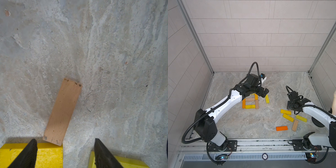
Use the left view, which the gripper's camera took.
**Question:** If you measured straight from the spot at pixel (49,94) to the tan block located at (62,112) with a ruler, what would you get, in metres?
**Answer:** Around 0.034 m.

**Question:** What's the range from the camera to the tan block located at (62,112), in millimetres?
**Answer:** Around 133 mm.

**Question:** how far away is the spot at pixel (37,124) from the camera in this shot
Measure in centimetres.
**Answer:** Around 13.5 cm.

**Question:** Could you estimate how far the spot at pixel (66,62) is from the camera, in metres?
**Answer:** Around 0.151 m.

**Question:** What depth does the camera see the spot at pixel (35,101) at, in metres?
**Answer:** Around 0.135 m.

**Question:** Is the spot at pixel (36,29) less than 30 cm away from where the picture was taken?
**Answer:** Yes.

